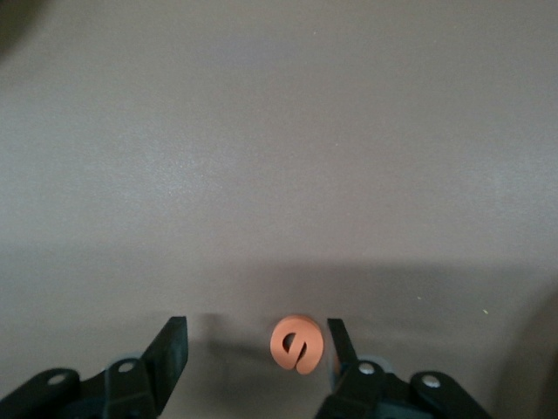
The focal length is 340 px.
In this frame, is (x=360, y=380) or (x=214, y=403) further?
(x=214, y=403)

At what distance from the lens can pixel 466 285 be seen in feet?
0.553

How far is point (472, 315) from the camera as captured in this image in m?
0.167

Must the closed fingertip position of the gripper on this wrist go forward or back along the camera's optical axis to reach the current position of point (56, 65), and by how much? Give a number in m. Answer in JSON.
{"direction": "forward", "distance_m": 0.021}

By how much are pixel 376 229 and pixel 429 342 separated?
62mm

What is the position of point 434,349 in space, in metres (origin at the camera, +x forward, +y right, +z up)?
(0.167, 0.077, -0.069)

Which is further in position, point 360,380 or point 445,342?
point 445,342

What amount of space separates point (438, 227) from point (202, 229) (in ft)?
0.396

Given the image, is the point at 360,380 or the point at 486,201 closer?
the point at 360,380

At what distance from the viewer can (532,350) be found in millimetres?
164

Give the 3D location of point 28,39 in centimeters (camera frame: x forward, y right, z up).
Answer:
(18.6, -14.1, 9.5)

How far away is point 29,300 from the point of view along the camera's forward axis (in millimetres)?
178

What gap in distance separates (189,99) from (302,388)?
161 mm

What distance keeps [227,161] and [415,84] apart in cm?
10.6

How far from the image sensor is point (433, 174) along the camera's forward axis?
0.172 meters

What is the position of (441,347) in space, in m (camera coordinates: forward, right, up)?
(0.167, 0.080, -0.068)

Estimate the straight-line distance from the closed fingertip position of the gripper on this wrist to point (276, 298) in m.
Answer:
0.020

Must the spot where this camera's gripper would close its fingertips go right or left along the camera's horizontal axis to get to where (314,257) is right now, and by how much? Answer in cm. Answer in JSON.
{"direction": "right", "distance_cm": 2.8}

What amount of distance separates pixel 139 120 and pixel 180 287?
92 millimetres

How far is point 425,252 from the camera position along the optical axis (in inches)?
6.71

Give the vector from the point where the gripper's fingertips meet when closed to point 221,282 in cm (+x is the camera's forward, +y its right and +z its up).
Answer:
(1.0, -2.0, 2.3)

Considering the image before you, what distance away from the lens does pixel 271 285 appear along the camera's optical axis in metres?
0.173

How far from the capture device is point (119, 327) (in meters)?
0.175

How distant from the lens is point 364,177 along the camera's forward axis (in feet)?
0.570

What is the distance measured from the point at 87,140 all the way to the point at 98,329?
0.101 meters
